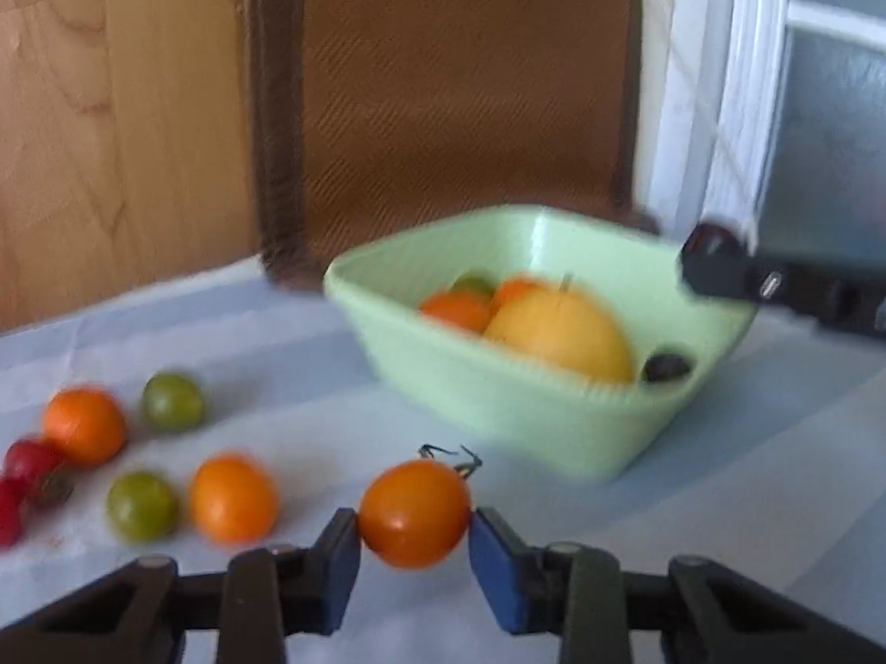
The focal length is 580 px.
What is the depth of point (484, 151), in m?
0.455
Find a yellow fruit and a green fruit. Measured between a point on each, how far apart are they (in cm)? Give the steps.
Yellow fruit: at (566, 330), depth ≈ 20.7 cm
Green fruit: at (141, 506), depth ≈ 17.9 cm
Offset in the image plane ≈ 16.0 cm
Depth offset = 20.7 - 17.9 = 2.8 cm
Distance = sqrt(offset in the image plane^2 + depth offset^2) = sqrt(16.0^2 + 2.8^2) = 16.2 cm
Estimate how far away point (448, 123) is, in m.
0.425
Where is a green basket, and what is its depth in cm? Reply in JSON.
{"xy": [588, 433], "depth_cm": 19.6}
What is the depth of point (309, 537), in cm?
19.6
